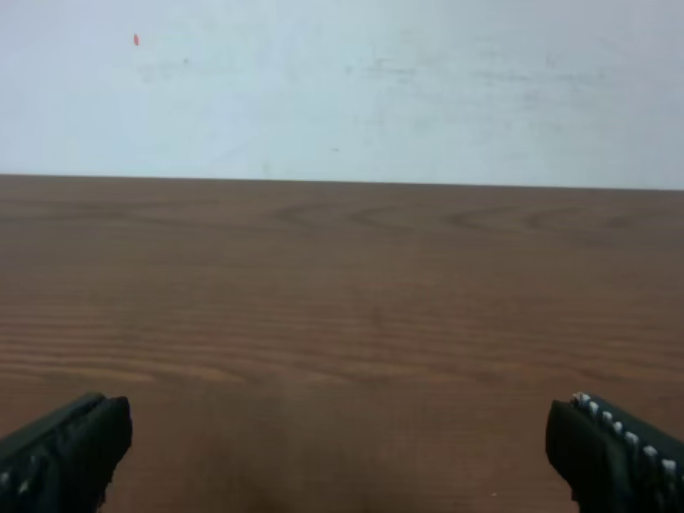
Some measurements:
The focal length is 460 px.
Operator: Which is nearer to us in this shot, the surface at (609,432) or the surface at (93,84)? Tell me briefly.
Robot: Looks like the surface at (609,432).
Operator: Say the depth of the surface at (375,100). Tell me briefly.
Robot: 561mm from the camera.
Operator: Depth check: which is nearer the camera, the surface at (270,432) or the surface at (381,345)? Answer in a sentence.
Robot: That would be the surface at (270,432).
Operator: Does the gap between the lens and the surface at (53,277) exceed 950mm? Yes or no?
Robot: no
Operator: Estimate the distance from the camera to the surface at (361,174). Tell me briefly.
Robot: 608mm or so.
Operator: What's the length of the vector from the surface at (361,174) to the surface at (381,345)? Answer in a sentence.
Robot: That's roughly 311mm.
